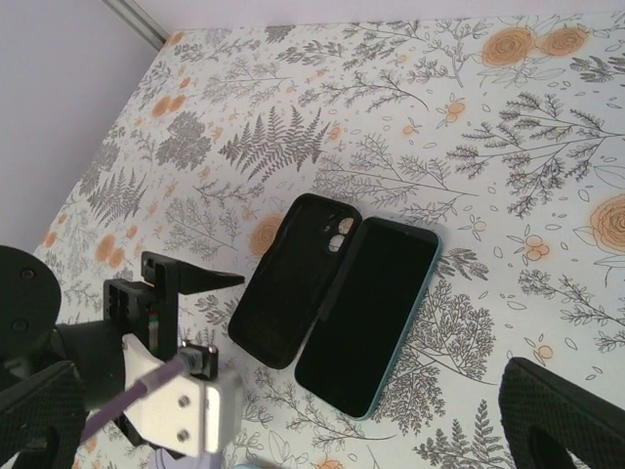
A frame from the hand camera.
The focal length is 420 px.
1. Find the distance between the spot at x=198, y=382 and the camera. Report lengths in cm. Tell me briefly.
Roughly 22.4 centimetres from the viewpoint.
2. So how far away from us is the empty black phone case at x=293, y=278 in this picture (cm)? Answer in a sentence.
It's about 37.0 centimetres away.
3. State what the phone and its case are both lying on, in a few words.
A floral-patterned white surface
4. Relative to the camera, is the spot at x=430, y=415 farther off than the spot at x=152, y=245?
no
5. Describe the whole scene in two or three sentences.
A phone with a dark screen and bluish edges lies beside an empty black case on a white surface printed with grey plants and orange flowers. Black and white robot or gripper parts, with a blurry purple strip across them, fill the lower left, and another dark piece shows at the lower right. A plain greyish area is visible at the upper left.
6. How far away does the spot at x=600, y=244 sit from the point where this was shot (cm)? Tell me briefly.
26.6 centimetres, roughly.
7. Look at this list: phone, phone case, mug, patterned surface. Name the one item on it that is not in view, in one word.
Mug
